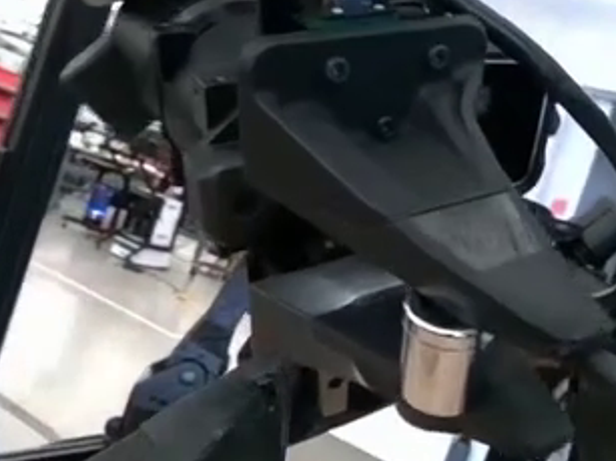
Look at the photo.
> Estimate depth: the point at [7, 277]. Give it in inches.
19.8 inches
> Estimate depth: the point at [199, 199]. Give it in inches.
6.5 inches
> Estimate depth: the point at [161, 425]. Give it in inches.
3.0 inches
